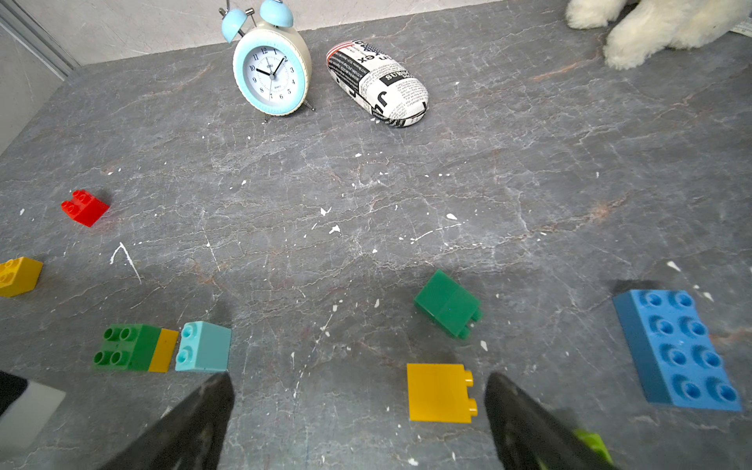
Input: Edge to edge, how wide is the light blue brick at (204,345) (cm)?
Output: That'd be about 3.9 centimetres.
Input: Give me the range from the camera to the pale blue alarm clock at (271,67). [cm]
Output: Its depth is about 29.7 centimetres.
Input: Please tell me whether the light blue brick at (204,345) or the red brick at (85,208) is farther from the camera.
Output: The red brick is the more distant one.
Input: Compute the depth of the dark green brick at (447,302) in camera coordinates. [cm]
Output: I'd estimate 19.8 centimetres.
